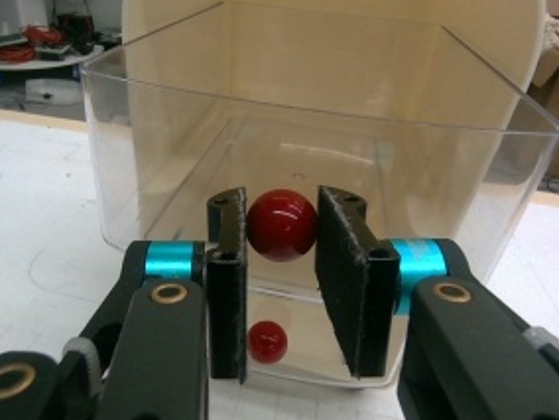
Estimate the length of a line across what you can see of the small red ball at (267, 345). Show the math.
Actual size ~ 1.7 cm
Edges: (267, 320), (267, 363)
Size in the image = 363 - 320 = 43 px
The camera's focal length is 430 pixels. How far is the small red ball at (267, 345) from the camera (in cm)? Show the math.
Distance = focal length * actual size / size in the image = 430 * 1.7 / 43 = 17.0 cm
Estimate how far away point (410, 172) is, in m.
0.118
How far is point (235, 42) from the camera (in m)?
0.276
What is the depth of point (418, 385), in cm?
7.4
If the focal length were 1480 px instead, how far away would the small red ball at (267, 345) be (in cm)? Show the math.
Distance = focal length * actual size / size in the image = 1480 * 1.7 / 43 = 58.5 cm
